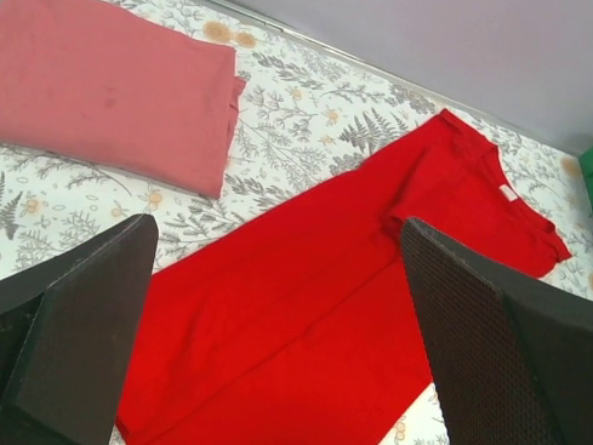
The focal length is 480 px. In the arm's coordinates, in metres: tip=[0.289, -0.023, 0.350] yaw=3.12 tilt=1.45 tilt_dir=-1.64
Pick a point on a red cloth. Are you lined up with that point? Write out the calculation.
Red cloth: pixel (279, 347)
Where the gripper would land if it went straight down: (138, 380)
Error right in the picture ≈ 0.130 m
Error up in the picture ≈ 0.039 m
Picture right, in the arm's axes = (cos(yaw), sin(yaw)) = (cos(3.12), sin(3.12)) = (-1.000, 0.022)
Picture up, in the arm's axes = (-sin(yaw), cos(yaw)) = (-0.022, -1.000)
Move = error right × picture right + error up × picture up = 0.130 × (-1.000, 0.022) + 0.039 × (-0.022, -1.000) = (-0.131, -0.036) m
New position = tip + move = (0.289, -0.023) + (-0.131, -0.036) = (0.158, -0.059) m
Length of the move = √((-0.131)² + (-0.036)²) = 0.136 m
Lined up (within 0.02 m)? 0.136 ≥ 0.02, so no
